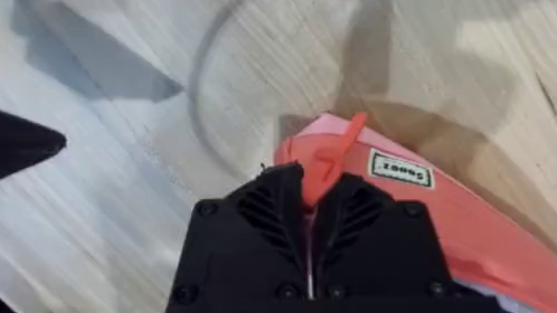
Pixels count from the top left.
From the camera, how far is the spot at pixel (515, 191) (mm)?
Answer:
roughly 253 millimetres
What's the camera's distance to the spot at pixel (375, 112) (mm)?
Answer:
roughly 250 millimetres
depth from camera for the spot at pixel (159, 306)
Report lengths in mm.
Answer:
roughly 352 millimetres
